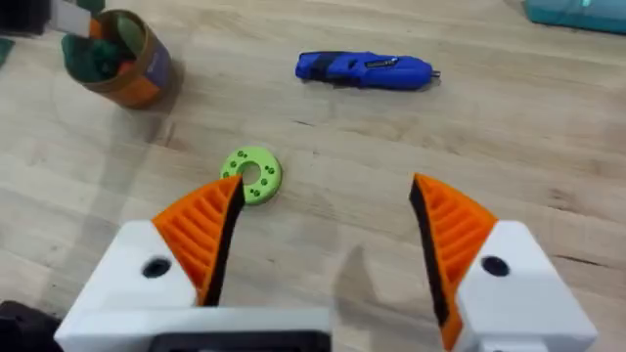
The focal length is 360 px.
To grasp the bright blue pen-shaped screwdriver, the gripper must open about 0.05m.
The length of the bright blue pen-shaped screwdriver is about 0.22m.
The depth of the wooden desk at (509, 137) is 0.50m.
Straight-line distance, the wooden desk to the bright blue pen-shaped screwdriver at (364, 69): 0.23m.
